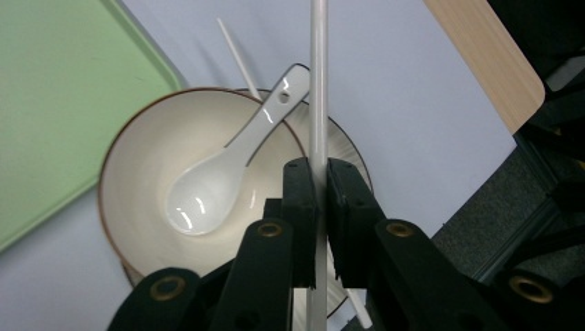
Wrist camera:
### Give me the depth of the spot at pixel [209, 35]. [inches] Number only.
9.7

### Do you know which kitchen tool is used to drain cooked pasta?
A colander

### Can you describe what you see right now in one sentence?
My black gripper is holding a thin white stick above a cream bowl with a white spoon in it, next to a green tray on a white surface.

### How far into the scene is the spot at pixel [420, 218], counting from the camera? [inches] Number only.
10.8

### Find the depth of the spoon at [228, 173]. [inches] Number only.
7.6

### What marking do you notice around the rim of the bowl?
A thin brown line runs around its rim.

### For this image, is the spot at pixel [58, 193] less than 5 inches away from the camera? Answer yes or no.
No

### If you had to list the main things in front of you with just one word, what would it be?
Tableware

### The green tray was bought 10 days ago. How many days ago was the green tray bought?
The green tray was bought 10 days ago.

